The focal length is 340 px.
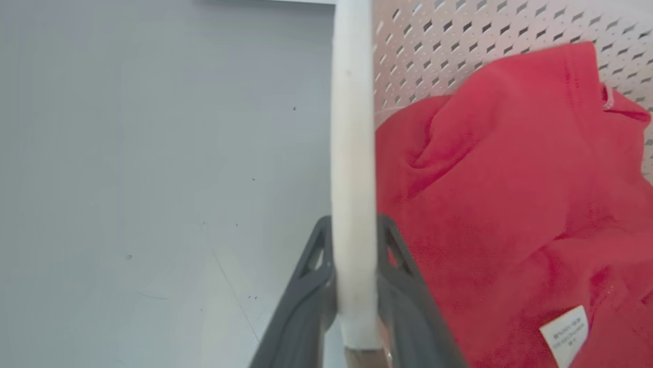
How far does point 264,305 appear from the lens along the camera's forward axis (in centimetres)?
28.6

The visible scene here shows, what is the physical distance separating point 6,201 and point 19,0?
211 millimetres

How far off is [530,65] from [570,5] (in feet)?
0.133

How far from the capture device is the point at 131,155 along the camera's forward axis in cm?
32.2

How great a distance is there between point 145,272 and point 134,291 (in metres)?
0.017

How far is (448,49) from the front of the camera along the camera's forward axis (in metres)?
0.219

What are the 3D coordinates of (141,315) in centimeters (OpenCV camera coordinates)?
(-14.5, 10.4, 28.4)

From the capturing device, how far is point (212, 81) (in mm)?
337

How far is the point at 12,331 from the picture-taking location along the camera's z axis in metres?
0.283

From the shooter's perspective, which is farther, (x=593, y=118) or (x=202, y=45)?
(x=202, y=45)

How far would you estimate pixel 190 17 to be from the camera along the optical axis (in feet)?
1.165

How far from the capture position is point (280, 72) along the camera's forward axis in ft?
1.096

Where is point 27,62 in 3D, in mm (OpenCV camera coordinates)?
(-282, -115, 353)

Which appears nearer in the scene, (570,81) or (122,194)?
(570,81)

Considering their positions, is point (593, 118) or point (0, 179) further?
point (0, 179)

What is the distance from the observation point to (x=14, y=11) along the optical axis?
1.213ft

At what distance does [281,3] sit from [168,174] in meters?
0.195

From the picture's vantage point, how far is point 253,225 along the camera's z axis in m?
0.304

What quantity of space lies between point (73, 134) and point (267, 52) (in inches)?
7.37

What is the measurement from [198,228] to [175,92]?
0.130 m

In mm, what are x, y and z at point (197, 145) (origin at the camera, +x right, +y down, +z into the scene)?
(-113, -34, 324)
